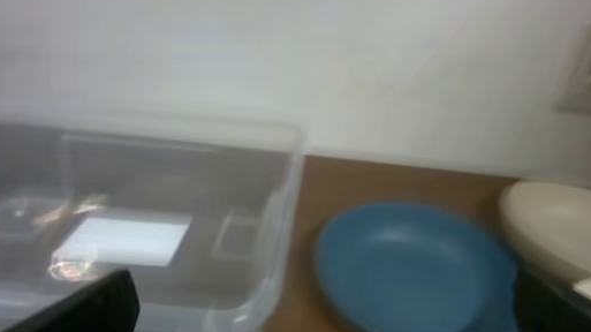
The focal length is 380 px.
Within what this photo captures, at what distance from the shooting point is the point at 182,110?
668 millimetres

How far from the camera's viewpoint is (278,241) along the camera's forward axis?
0.794 feet

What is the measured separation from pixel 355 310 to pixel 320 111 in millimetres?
359

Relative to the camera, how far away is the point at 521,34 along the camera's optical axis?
0.528 meters

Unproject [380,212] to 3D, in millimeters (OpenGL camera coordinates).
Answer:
(102, -56, -444)

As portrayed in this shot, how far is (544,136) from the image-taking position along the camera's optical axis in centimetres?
59.0

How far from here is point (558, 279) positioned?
0.389 m

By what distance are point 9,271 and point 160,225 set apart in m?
0.146

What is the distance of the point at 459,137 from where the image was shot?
0.614 meters

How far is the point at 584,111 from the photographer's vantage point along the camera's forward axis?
1.841 ft

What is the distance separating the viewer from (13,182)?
0.490 m

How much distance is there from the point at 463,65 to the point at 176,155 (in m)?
0.440

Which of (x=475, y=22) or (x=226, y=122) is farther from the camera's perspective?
(x=475, y=22)

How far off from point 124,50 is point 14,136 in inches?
9.39

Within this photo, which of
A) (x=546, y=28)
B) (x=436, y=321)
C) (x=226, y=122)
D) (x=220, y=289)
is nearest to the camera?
(x=436, y=321)

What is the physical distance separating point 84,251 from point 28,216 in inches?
4.37

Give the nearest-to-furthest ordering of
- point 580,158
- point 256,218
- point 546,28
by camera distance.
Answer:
point 256,218, point 546,28, point 580,158

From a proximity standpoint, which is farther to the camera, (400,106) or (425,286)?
(400,106)

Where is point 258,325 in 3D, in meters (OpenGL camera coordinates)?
(-0.018, -0.081, -0.193)

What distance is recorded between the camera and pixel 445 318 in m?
0.353

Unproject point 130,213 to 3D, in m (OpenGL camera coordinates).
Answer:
(-0.204, -0.059, -0.479)

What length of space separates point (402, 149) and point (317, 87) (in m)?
0.183
